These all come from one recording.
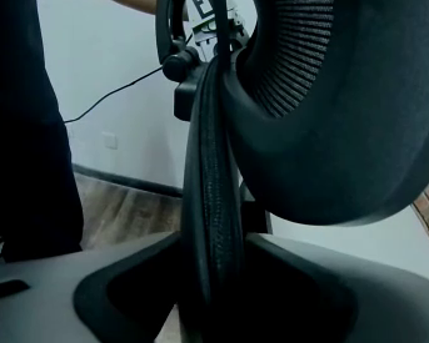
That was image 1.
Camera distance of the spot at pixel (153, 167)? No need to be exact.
It's about 110 cm away.
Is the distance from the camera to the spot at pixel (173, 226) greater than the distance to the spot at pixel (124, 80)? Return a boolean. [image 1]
True
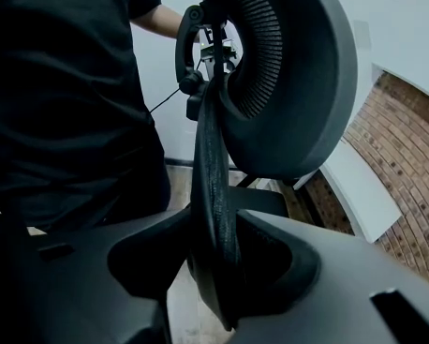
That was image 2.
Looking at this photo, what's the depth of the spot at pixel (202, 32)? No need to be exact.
24 cm.
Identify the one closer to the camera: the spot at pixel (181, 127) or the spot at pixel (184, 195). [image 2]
The nearer one is the spot at pixel (181, 127).
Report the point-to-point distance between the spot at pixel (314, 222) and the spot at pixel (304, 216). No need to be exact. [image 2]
13 cm or so.
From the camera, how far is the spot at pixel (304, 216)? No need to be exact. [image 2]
Maybe 133 cm.
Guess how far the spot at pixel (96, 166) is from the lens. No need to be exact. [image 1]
115 cm or so.
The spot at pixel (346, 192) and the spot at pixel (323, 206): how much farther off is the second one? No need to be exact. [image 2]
I'd say 65 cm.
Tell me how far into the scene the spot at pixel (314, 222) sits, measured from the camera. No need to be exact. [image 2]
It's 127 cm away.
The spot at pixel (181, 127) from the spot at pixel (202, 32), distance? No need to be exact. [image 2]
About 84 cm.
